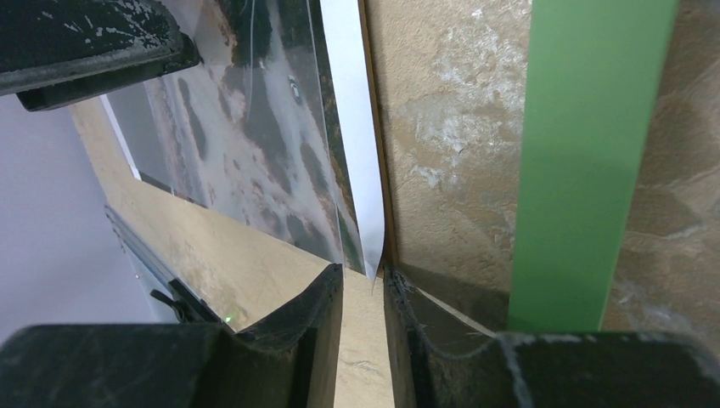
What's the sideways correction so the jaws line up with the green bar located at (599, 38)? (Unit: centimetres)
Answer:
4.0 centimetres to the right
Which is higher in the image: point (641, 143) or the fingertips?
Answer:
point (641, 143)
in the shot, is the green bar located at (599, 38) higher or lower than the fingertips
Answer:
higher
